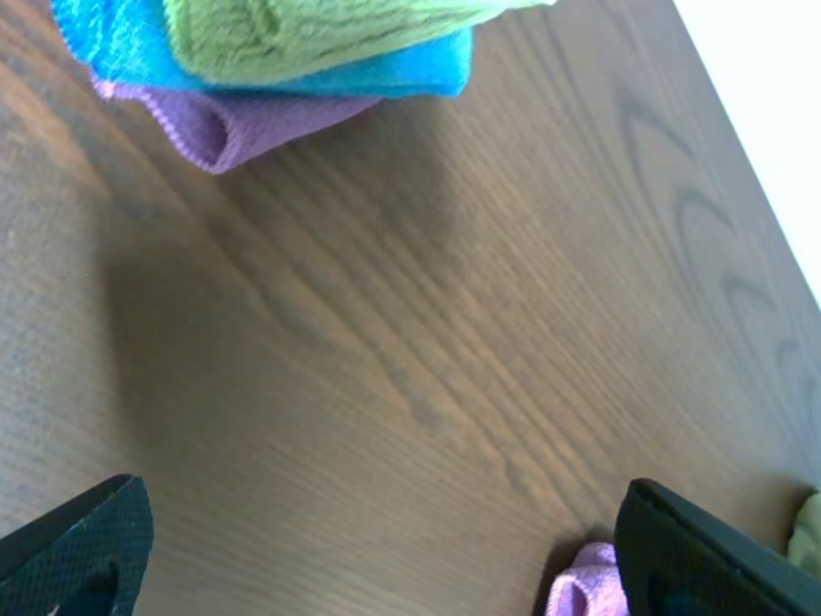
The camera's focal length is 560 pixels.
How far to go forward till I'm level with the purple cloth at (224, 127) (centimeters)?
~12.3 centimeters

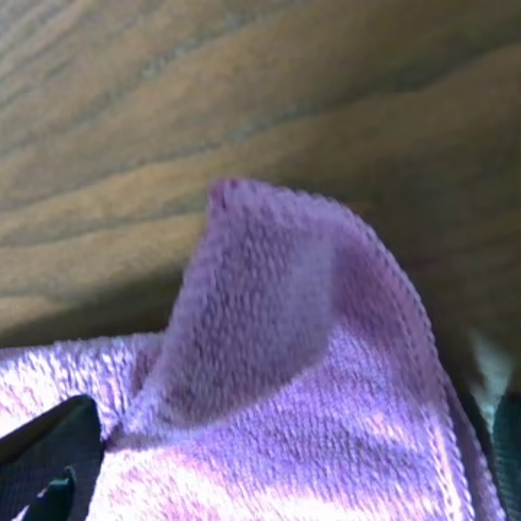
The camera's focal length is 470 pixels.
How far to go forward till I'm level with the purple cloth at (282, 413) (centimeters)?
~1.7 centimeters

